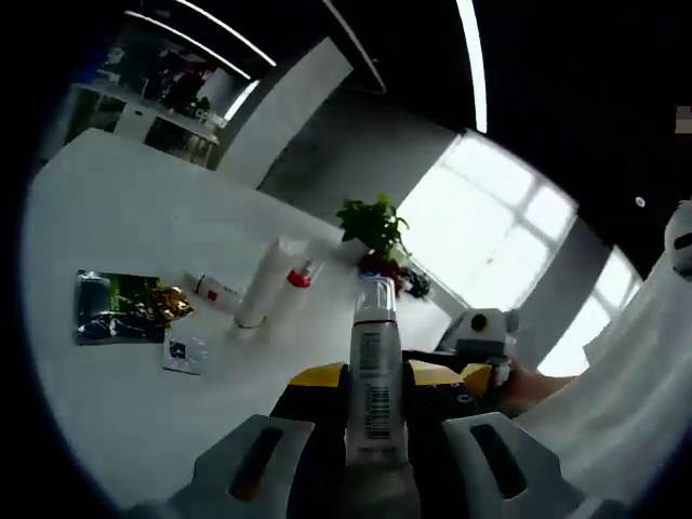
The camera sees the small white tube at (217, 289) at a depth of 310 millimeters.
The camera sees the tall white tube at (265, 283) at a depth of 272 millimeters.
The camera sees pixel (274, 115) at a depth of 2056 millimeters.
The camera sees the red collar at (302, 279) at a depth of 321 millimeters.
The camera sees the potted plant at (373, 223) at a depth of 1068 millimeters.
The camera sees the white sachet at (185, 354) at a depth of 201 millimeters.
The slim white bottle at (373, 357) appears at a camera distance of 105 millimeters.
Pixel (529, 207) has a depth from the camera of 1961 millimeters.
